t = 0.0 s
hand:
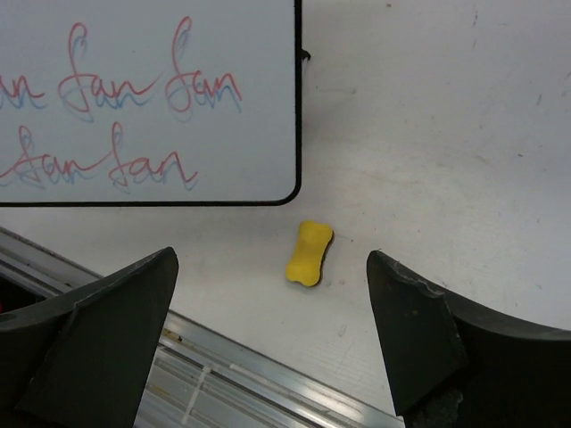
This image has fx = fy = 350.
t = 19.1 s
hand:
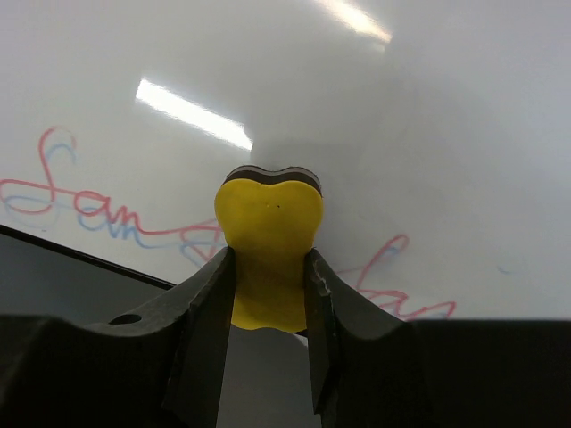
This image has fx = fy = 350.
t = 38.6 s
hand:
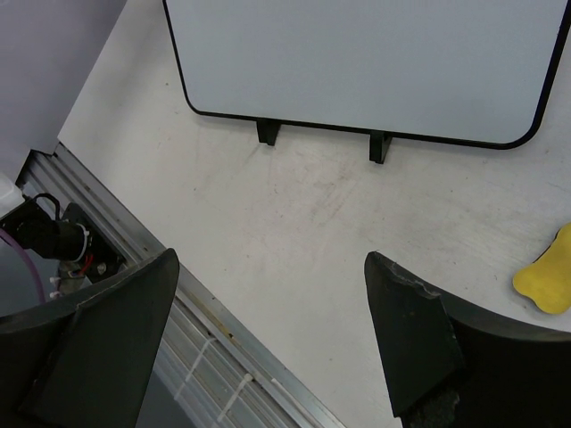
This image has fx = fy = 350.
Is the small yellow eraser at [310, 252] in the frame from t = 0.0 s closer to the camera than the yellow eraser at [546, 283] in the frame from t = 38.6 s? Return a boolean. False
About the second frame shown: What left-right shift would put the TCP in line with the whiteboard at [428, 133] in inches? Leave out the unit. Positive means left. -2.9
